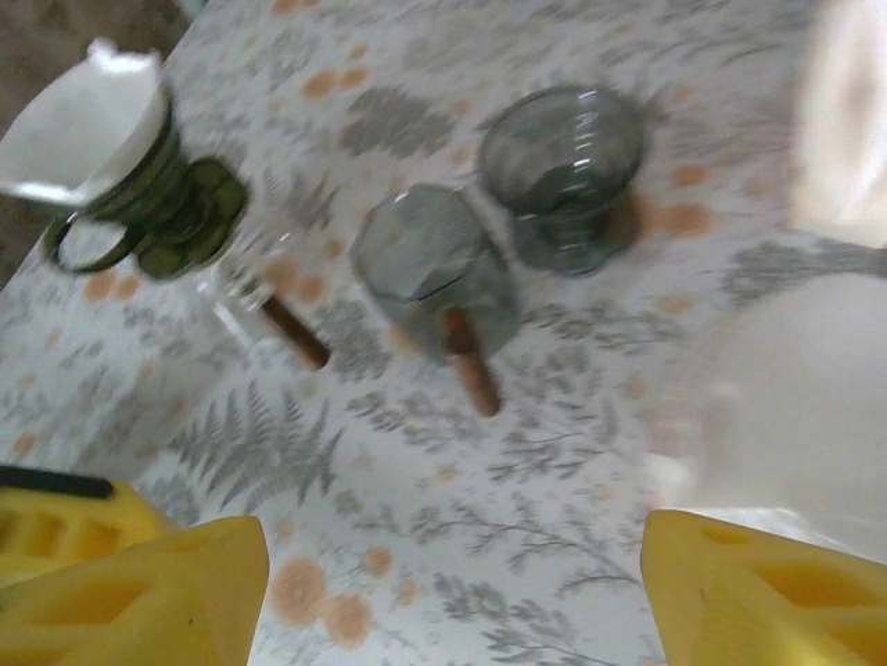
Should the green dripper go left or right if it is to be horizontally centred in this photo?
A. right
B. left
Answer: A
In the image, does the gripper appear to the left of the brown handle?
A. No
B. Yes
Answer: B
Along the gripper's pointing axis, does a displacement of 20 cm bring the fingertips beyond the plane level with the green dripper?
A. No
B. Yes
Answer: A
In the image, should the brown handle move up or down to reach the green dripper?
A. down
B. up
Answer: B
